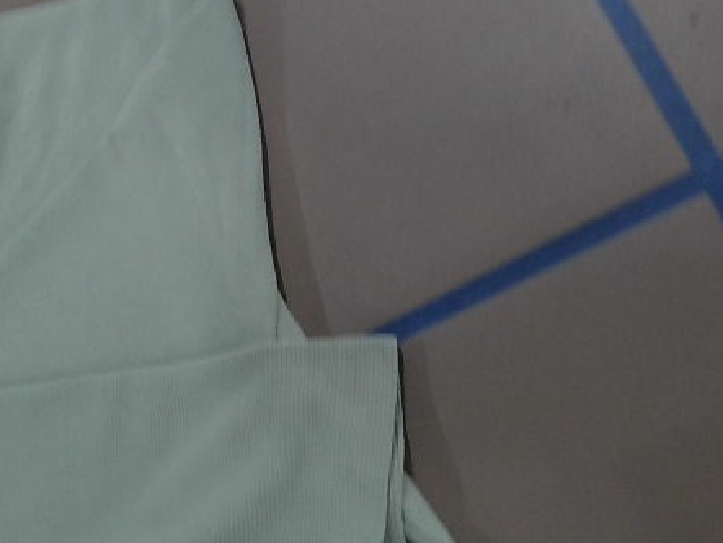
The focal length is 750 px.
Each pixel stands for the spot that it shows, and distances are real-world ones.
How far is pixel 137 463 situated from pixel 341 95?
193mm

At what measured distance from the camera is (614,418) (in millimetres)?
270

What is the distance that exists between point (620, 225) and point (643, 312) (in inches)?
1.32

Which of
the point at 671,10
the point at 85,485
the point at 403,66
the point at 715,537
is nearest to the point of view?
the point at 715,537

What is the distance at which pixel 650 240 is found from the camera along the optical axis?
10.77 inches

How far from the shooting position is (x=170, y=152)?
372mm

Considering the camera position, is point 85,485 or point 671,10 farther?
point 85,485

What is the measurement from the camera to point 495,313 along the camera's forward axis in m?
0.29

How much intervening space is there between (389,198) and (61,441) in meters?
0.20

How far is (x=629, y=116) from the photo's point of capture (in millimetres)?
283

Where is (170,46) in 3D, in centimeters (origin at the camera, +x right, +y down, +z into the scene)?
(-9.4, -11.1, 37.8)

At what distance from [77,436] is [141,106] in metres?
0.17

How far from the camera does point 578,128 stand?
29.1 centimetres

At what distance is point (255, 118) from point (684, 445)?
9.03 inches

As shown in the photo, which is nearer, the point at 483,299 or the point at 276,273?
the point at 483,299

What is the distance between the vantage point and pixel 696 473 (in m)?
0.26

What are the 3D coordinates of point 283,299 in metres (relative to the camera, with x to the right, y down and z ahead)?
(-0.035, 0.012, 0.338)

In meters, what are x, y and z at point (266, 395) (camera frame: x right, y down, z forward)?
(-0.041, 0.054, 0.328)

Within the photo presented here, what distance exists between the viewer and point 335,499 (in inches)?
12.20

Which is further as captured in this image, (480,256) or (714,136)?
(480,256)

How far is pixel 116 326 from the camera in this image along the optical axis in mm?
371

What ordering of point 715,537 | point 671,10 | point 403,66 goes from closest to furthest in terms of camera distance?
point 715,537
point 671,10
point 403,66

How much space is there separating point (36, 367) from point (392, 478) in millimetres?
200
